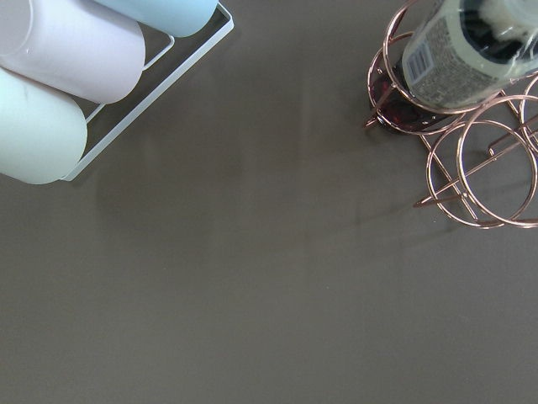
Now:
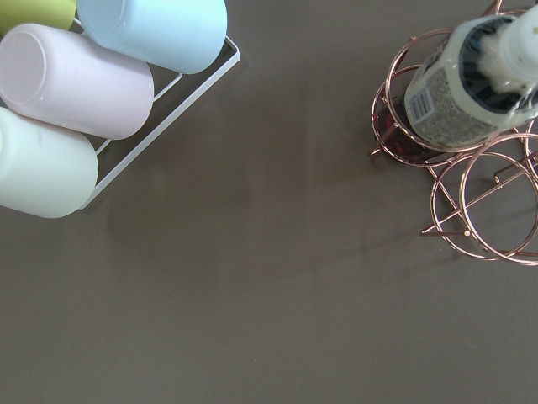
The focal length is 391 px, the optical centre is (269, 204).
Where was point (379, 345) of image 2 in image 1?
[373, 317]
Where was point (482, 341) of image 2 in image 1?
[476, 313]
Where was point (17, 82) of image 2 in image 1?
[1, 33]
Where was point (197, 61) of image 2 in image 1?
[191, 21]
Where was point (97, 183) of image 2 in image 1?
[86, 152]
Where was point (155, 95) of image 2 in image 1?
[146, 63]
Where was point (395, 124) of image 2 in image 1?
[392, 84]
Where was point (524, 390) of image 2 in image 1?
[517, 361]
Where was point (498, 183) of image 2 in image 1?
[492, 155]
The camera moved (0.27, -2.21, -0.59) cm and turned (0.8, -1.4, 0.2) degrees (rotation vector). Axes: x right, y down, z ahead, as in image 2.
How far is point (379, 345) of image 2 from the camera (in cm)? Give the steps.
In image 1: (373, 317)
Lens distortion: small
Corrected for the turn = (373, 317) rotated by (-0.8, 1.4, -0.2) degrees = (384, 323)
Disparity in y = 323 - 345 = -22 px
Pixels from centre = 323 - 204 = 119 px
Depth = (focal length * move down - pixels from centre * move ahead) / disparity = (391 * (-2.21) - 119 * (-0.59)) / (-22) = (-864.11 - (-70.21)) / (-22) = -793.9 / (-22) = 36.1 cm
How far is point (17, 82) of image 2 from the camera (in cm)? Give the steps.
In image 1: (1, 33)
Lens distortion: small
Corrected for the turn = (1, 33) rotated by (-0.8, 1.4, -0.2) degrees = (16, 43)
Disparity in y = 43 - 82 = -39 px
Pixels from centre = 43 - 204 = -161 px
Depth = (focal length * move down - pixels from centre * move ahead) / disparity = (391 * (-2.21) - (-161) * (-0.59)) / (-39) = (-864.11 - 94.99) / (-39) = -959.1 / (-39) = 24.6 cm
